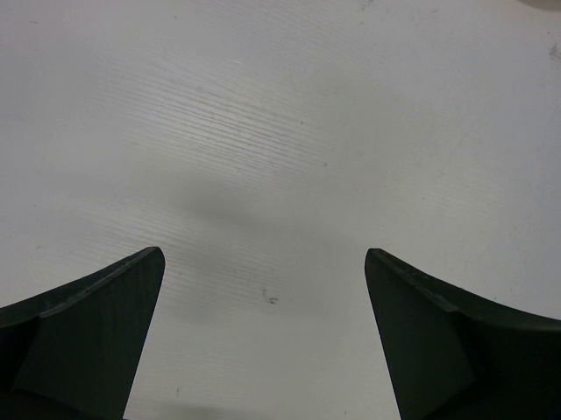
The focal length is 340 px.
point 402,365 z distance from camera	4.3 in.
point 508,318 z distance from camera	2.8 in.
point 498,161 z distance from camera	12.9 in.
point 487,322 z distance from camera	2.7 in.
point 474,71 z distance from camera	12.2 in.
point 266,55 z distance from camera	10.9 in.
